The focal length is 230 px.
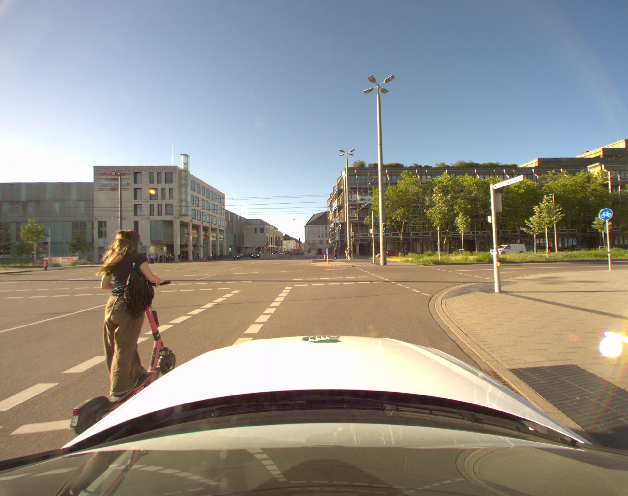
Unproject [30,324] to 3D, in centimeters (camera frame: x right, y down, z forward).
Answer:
(-615, 164, 503)

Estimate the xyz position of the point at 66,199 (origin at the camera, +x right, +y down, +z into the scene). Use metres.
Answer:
(-54.40, -9.97, 50.71)

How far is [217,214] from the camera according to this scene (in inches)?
2852

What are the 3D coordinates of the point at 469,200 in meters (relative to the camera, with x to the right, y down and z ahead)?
(28.68, -8.60, 44.54)

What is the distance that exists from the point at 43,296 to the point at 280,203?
20.1 m

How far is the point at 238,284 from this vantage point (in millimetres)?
10082

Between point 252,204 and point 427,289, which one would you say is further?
point 252,204

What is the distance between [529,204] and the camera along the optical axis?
46773 millimetres

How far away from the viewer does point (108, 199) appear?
50928 mm

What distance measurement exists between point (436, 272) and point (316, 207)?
1334cm

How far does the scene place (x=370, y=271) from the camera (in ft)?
47.6

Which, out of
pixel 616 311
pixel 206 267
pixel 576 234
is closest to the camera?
pixel 616 311

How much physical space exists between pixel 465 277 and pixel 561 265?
10425 mm

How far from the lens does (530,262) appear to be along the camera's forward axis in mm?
18733

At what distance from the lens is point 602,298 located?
6.25 metres

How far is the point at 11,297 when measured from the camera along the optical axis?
8.09 meters

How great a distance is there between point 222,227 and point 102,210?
97.6 ft

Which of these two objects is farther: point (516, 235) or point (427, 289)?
point (516, 235)

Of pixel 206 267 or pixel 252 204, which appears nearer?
pixel 206 267

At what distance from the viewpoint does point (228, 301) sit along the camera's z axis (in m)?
7.07

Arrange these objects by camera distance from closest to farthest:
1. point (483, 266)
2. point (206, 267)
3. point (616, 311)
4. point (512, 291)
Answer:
point (616, 311)
point (512, 291)
point (483, 266)
point (206, 267)

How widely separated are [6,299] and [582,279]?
2116cm

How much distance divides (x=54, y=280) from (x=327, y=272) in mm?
15220
